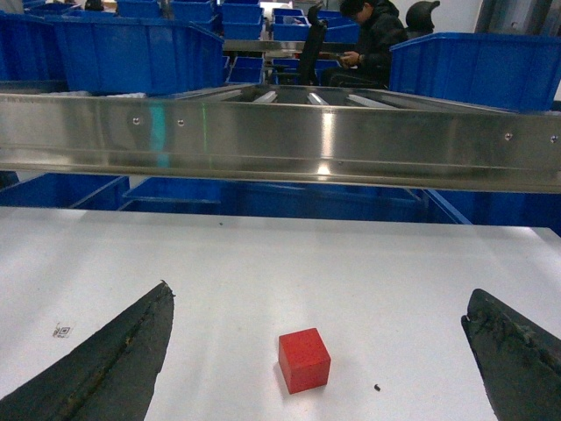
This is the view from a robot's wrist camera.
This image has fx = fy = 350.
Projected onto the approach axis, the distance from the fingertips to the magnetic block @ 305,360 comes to 0.12 m.
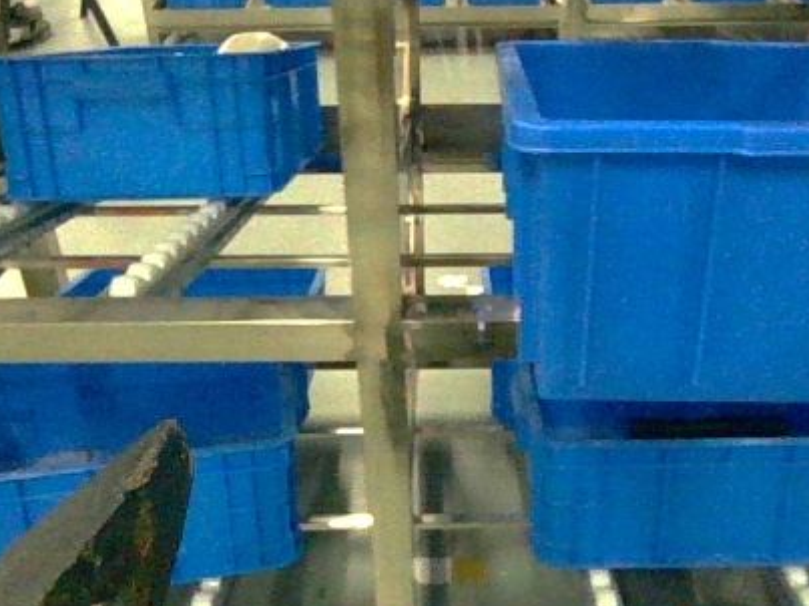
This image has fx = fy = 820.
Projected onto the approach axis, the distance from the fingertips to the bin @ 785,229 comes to 0.31 m.
